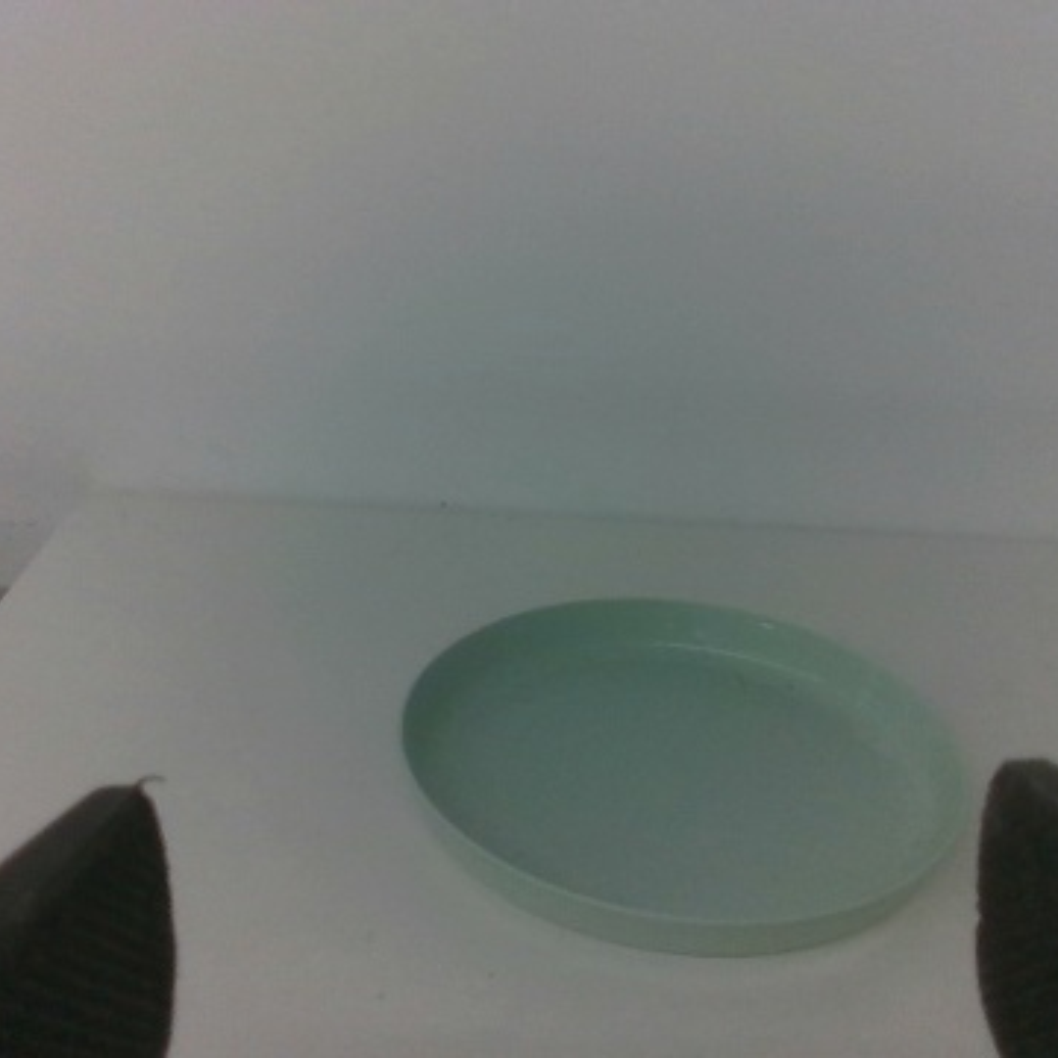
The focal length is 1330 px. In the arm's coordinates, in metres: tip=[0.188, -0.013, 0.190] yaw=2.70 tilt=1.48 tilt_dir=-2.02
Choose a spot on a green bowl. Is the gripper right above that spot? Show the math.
Green bowl: pixel (686, 768)
Where the gripper would land: below the picture
Error right in the picture ≈ 0.069 m
Error up in the picture ≈ 0.288 m
Picture right, in the arm's axes = (cos(yaw), sin(yaw)) = (cos(2.70), sin(2.70)) = (-0.904, 0.427)
Picture up, in the arm's axes = (-sin(yaw), cos(yaw)) = (-0.427, -0.904)
Move = error right × picture right + error up × picture up = 0.069 × (-0.904, 0.427) + 0.288 × (-0.427, -0.904) = (-0.185, -0.231) m
Goal = tip + move = (0.188, -0.013) + (-0.185, -0.231) = (0.003, -0.244) m
Distance to move = √((-0.185)² + (-0.231)²) = 0.296 m
Lined up (within 0.02 m)? 0.296 ≥ 0.02, so no
